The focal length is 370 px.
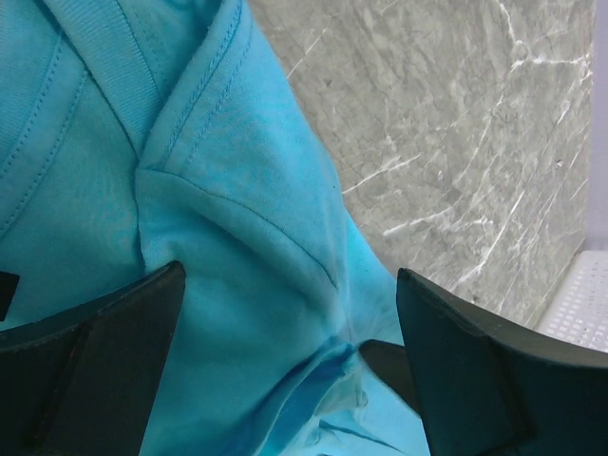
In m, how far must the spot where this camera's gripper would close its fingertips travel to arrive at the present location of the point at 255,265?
0.01

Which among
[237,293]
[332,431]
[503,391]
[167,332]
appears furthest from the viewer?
[332,431]

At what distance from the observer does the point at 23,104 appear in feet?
0.33

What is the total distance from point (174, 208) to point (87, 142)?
33 millimetres

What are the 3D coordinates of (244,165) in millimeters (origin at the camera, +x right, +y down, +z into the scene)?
(-21, -24, 135)

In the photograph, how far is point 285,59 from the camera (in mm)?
159

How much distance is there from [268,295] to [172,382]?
0.05 metres

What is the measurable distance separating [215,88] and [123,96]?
2.8 cm

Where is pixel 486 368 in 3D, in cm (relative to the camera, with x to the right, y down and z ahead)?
(3.7, 2.8, 7.5)

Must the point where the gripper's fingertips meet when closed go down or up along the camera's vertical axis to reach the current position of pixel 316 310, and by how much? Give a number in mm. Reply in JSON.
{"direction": "down", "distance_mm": 20}

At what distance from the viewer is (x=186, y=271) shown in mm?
141

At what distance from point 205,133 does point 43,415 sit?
0.09 metres

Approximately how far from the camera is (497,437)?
0.238 feet

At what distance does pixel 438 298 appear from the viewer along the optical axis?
107 millimetres

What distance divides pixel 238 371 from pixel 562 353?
5.10 inches

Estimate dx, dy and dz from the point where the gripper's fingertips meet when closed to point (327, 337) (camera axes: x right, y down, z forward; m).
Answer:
(0.018, 0.036, 0.035)

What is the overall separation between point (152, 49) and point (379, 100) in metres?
0.13

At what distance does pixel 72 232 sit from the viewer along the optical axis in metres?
0.12

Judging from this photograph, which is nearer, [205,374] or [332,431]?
[205,374]

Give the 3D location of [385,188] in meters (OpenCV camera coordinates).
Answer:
(0.051, -0.026, 0.230)

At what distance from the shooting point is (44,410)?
71mm

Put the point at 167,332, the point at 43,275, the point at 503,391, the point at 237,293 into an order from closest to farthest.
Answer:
1. the point at 503,391
2. the point at 43,275
3. the point at 167,332
4. the point at 237,293

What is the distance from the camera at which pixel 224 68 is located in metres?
0.12

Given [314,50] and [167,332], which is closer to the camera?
[167,332]

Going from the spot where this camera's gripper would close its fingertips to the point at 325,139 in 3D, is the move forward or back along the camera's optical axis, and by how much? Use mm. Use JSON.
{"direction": "forward", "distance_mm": 37}

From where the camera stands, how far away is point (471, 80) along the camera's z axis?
257 millimetres

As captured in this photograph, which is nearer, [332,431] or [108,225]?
[108,225]
